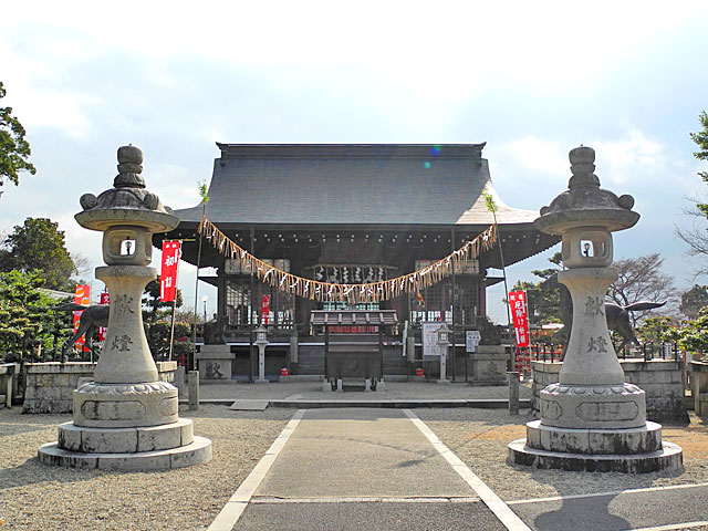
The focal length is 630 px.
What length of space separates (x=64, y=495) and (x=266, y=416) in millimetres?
6067

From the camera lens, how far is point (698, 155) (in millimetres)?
11859

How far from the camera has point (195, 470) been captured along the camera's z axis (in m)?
6.18

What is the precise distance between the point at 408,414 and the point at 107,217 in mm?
6652

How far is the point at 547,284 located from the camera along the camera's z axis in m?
11.1

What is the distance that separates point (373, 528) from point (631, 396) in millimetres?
3523

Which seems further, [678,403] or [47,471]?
[678,403]

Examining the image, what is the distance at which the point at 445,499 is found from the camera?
16.4ft

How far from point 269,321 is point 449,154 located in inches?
464

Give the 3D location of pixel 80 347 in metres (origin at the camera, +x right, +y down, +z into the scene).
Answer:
(-6.66, 2.00, 15.31)

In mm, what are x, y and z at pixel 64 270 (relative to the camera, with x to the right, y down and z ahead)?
(-16539, 285, 36000)

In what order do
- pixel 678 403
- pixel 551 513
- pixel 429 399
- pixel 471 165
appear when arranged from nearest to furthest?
pixel 551 513
pixel 678 403
pixel 429 399
pixel 471 165

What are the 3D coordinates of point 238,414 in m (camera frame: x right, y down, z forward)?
(-2.08, 2.68, 11.35)

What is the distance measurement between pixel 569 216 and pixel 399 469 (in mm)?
3242

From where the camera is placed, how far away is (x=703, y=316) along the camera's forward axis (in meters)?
11.2

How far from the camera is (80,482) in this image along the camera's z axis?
18.2ft

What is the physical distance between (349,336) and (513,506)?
422 inches

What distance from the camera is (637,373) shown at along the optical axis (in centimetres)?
1044

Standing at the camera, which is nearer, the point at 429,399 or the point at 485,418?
the point at 485,418

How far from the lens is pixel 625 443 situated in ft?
20.2

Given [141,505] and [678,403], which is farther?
[678,403]

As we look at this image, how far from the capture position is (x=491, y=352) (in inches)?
698

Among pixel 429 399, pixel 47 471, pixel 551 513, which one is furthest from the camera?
pixel 429 399
